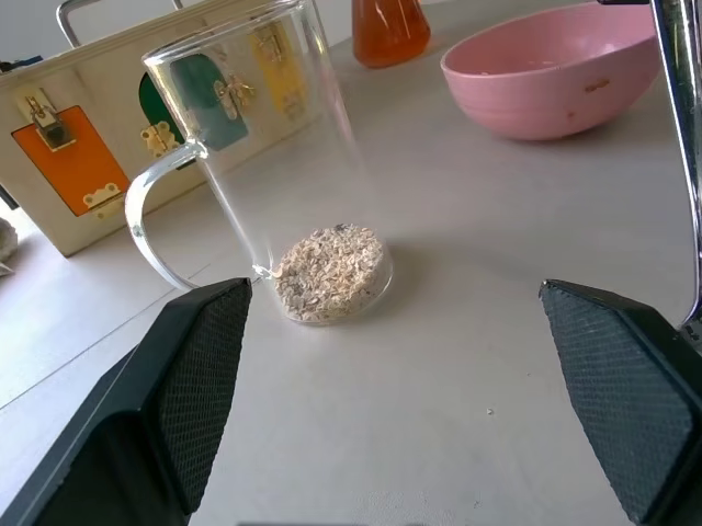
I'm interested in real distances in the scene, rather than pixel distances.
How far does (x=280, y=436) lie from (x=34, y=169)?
28.4 centimetres

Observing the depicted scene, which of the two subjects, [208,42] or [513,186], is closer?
[208,42]

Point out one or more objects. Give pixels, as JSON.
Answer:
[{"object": "small round glossy pink bowl", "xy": [544, 67]}]

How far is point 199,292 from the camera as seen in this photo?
0.09 metres

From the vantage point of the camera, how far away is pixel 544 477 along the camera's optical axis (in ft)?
0.41

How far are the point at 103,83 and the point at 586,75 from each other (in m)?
0.32

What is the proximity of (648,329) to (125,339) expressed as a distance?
24.0 centimetres

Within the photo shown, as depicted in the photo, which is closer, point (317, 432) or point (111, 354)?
point (317, 432)

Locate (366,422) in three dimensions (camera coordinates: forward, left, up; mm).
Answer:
(156, -6, -57)

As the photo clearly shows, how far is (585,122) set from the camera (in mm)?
241

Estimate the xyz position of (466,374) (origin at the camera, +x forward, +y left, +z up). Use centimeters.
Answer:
(16.0, -4.3, -4.0)

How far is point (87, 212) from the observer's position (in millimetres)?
339

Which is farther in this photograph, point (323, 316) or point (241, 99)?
point (323, 316)

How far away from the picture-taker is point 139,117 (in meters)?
0.34

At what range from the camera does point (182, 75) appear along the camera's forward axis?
14.6 cm

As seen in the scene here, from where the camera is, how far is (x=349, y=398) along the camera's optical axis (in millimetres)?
166

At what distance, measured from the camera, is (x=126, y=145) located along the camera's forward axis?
0.34m
